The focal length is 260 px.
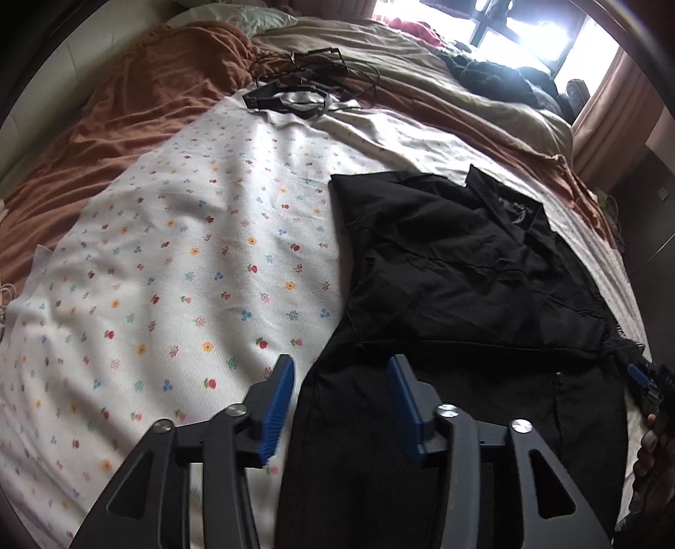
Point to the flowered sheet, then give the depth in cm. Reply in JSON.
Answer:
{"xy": [177, 254], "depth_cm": 17.6}

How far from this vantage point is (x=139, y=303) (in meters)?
0.147

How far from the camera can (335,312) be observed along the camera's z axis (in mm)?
192

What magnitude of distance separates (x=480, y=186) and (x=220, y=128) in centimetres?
38.5

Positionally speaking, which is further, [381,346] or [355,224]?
[355,224]

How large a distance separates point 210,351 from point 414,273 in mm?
161

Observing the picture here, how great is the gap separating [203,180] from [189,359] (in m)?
0.183

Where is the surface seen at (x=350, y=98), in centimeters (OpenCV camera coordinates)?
(2.5, -40.6, 42.9)

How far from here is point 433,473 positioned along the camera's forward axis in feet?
0.422

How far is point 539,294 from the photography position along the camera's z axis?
247 millimetres

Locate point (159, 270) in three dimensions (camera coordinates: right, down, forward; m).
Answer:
(-0.138, -0.018, 0.165)

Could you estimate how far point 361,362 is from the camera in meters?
0.160

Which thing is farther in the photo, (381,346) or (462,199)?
(462,199)

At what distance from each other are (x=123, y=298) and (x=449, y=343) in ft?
0.804

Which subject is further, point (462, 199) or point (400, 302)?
point (462, 199)

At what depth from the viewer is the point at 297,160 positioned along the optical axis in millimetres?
289

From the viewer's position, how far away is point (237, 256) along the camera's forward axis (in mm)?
187

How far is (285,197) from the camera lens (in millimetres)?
247
